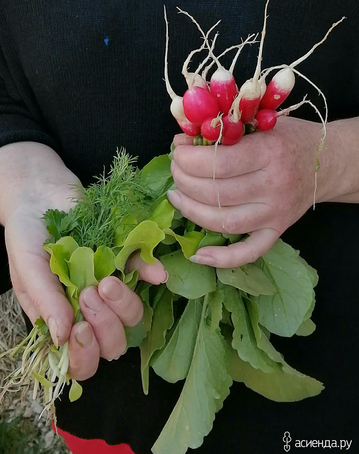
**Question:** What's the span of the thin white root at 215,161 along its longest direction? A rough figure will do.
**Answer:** approximately 8cm

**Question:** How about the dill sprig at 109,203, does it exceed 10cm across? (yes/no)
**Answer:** no

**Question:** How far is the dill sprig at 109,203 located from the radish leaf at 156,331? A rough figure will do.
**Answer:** approximately 13cm

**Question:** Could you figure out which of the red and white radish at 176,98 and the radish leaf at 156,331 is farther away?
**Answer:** the radish leaf

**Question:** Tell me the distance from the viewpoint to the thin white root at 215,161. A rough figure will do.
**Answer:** approximately 39cm

